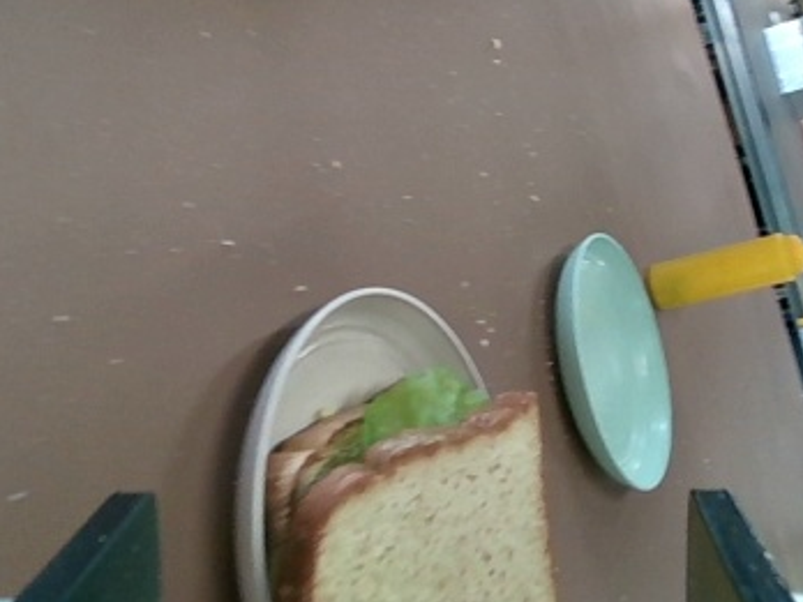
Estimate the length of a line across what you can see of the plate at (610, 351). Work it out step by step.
Actual size ≈ 19.1 cm
Edges: (586, 238), (636, 487)
Size in pixels = √((636 − 586)² + (487 − 238)²) = 254 px
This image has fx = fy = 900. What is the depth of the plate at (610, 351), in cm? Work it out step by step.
Depth = focal length × actual size ÷ size in pixels = 900 × 19.1 ÷ 254 = 67.7 cm
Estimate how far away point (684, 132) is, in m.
1.247
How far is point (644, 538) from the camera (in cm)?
70.8
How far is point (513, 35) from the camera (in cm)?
73.1
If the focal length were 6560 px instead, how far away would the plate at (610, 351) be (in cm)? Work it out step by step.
Depth = focal length × actual size ÷ size in pixels = 6560 × 19.1 ÷ 254 = 493.3 cm
